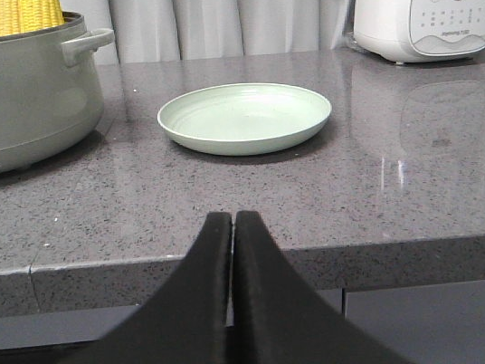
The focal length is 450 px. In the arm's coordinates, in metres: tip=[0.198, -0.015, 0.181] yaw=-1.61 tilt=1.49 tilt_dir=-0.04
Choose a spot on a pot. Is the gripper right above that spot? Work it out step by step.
Pot: pixel (23, 97)
Where the gripper would land: below the image
Offset right in the image: about -0.192 m
Offset up in the image: about 0.299 m
Image right, in the arm's axes = (cos(yaw), sin(yaw)) = (cos(-1.61), sin(-1.61)) = (-0.039, -0.999)
Image up, in the arm's axes = (-sin(yaw), cos(yaw)) = (0.999, -0.039)
Move = offset right * image right + offset up * image up = -0.192 * (-0.039, -0.999) + 0.299 * (0.999, -0.039) = (0.306, 0.180) m
Goal = tip + move = (0.198, -0.015) + (0.306, 0.180) = (0.504, 0.165) m
Distance to move = sqrt(0.306^2 + 0.180^2) = 0.355 m
Lined up (within 0.02 m)? 0.355 >= 0.02, so no
